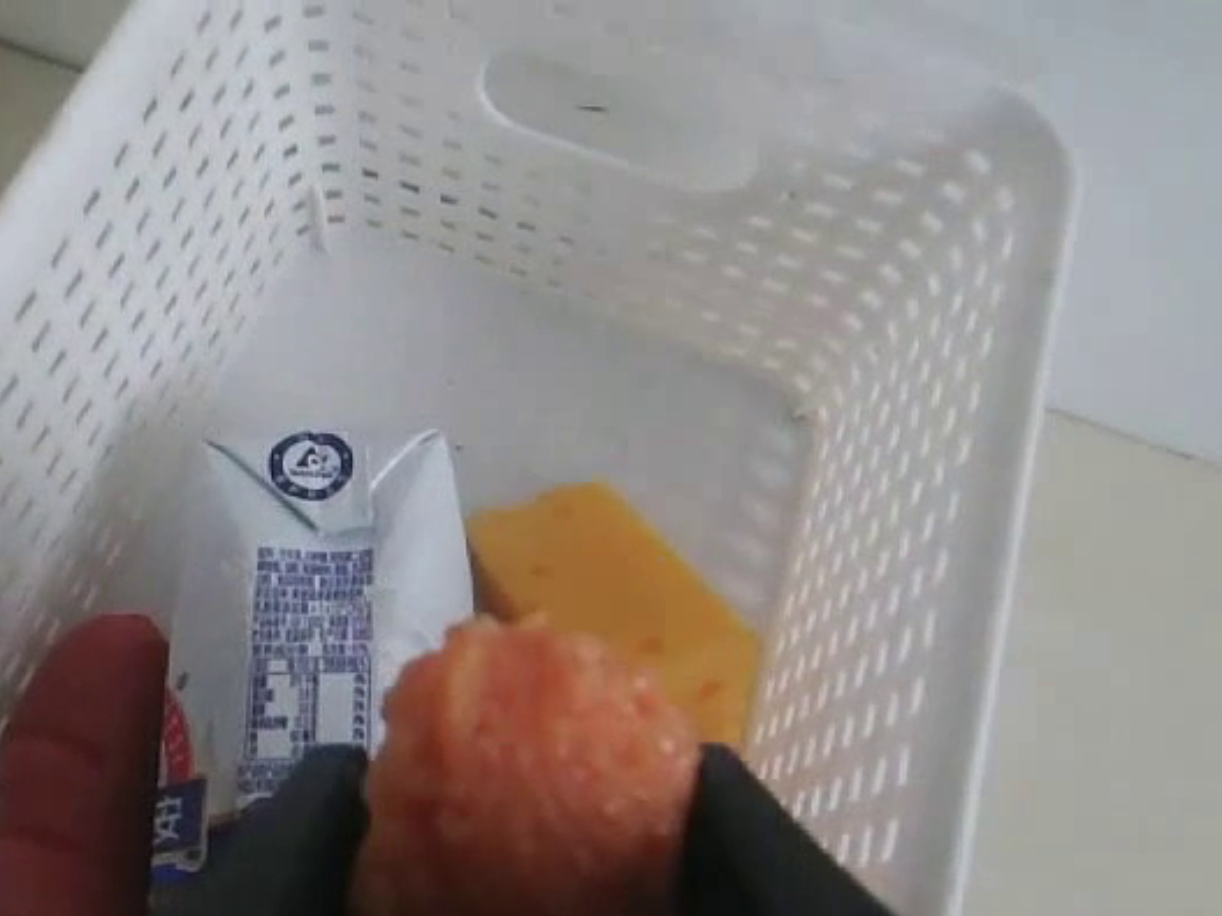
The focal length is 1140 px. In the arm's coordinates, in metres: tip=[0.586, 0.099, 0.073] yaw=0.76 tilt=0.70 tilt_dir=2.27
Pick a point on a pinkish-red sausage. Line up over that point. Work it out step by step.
Pinkish-red sausage: pixel (518, 791)
Spot straight below the gripper: (527, 833)
Offset right in the image ≈ -0.004 m
Offset up in the image ≈ 0.002 m
Image right, in the arm's axes = (cos(yaw), sin(yaw)) = (cos(0.76), sin(0.76)) = (0.725, 0.689)
Image up, in the arm's axes = (-sin(yaw), cos(yaw)) = (-0.689, 0.725)
Move = offset right × image right + offset up × image up = -0.004 × (0.725, 0.689) + 0.002 × (-0.689, 0.725) = (-0.004, -0.001) m
New position = tip + move = (0.586, 0.099) + (-0.004, -0.001) = (0.582, 0.098) m
Length of the move = √((-0.004)² + (-0.001)²) = 0.004 m
Lined up already (within 0.02 m)? 0.004 < 0.02, so yes
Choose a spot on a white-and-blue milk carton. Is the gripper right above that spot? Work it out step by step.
White-and-blue milk carton: pixel (311, 604)
Spot straight below the gripper: (527, 833)
Offset right in the image ≈ -0.029 m
Offset up in the image ≈ 0.037 m
Image right, in the arm's axes = (cos(yaw), sin(yaw)) = (cos(0.76), sin(0.76)) = (0.725, 0.689)
Image up, in the arm's axes = (-sin(yaw), cos(yaw)) = (-0.689, 0.725)
Move = offset right × image right + offset up × image up = -0.029 × (0.725, 0.689) + 0.037 × (-0.689, 0.725) = (-0.047, 0.007) m
New position = tip + move = (0.586, 0.099) + (-0.047, 0.007) = (0.539, 0.106) m
Length of the move = √((-0.047)² + 0.007²) = 0.048 m
Lined up (within 0.02 m)? 0.048 ≥ 0.02, so no
